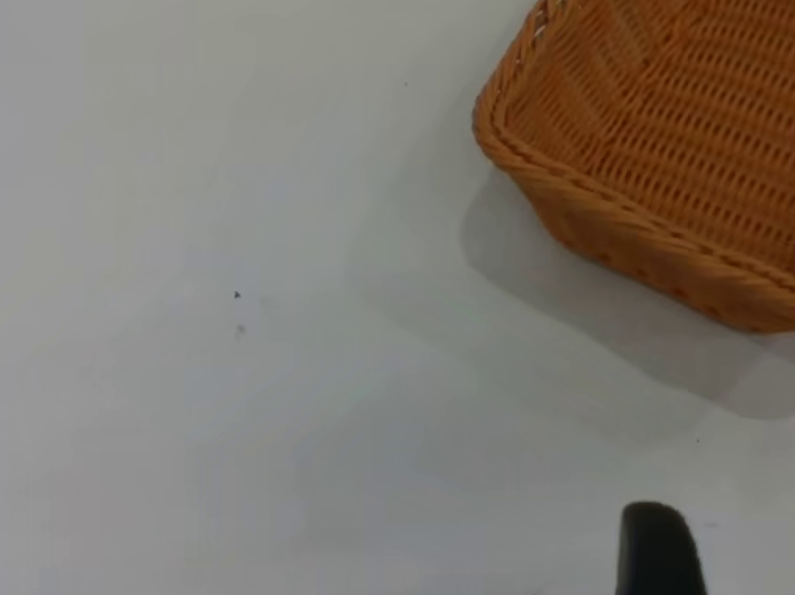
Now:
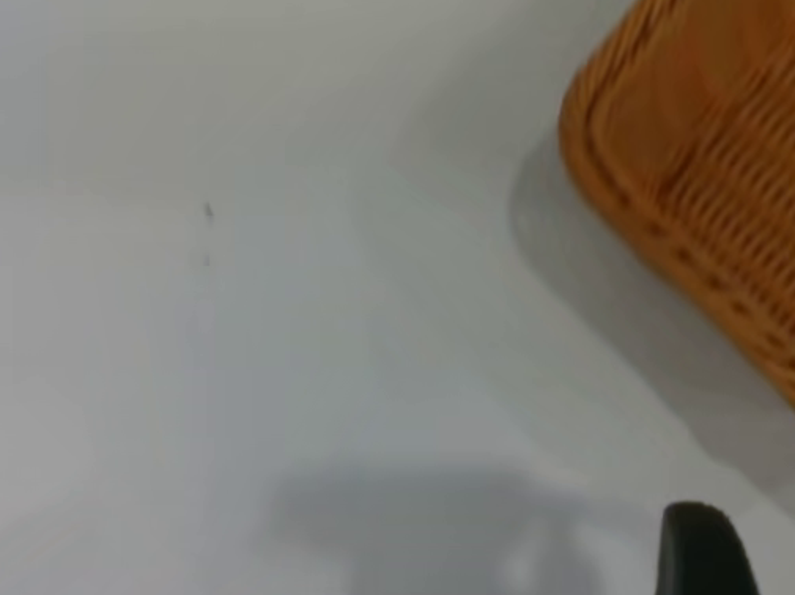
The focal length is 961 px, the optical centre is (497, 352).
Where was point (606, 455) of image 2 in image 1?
[578, 399]
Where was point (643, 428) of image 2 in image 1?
[602, 373]
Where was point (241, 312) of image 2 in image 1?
[265, 355]
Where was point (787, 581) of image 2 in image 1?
[750, 462]
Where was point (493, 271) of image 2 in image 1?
[458, 287]
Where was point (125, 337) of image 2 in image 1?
[175, 392]
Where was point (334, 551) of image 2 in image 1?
[370, 516]
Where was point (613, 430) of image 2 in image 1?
[578, 379]
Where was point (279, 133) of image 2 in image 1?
[275, 227]
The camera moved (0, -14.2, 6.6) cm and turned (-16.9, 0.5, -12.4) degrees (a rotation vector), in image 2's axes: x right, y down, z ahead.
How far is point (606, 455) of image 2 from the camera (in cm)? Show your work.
Match in image 1: (578, 399)
Lens distortion: small
With the camera's turn undone = (578, 399) rotated by (16.9, -0.5, 12.4) degrees = (591, 129)
Shift in y = 129 - 455 = -326 px
Pixels from centre = 129 - 352 = -223 px
Depth = (focal length * move down - pixels from centre * move ahead) / shift = (961 * (-14.2) - (-223) * 6.6) / (-326) = (-13646.2 - (-1471.8)) / (-326) = -12174.4 / (-326) = 37.3 cm
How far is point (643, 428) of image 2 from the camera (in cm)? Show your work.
Match in image 1: (602, 373)
Lens distortion: small
With the camera's turn undone = (602, 373) rotated by (16.9, -0.5, 12.4) degrees = (621, 108)
Shift in y = 108 - 428 = -320 px
Pixels from centre = 108 - 352 = -244 px
Depth = (focal length * move down - pixels from centre * move ahead) / shift = (961 * (-14.2) - (-244) * 6.6) / (-320) = (-13646.2 - (-1610.4)) / (-320) = -12035.8 / (-320) = 37.6 cm
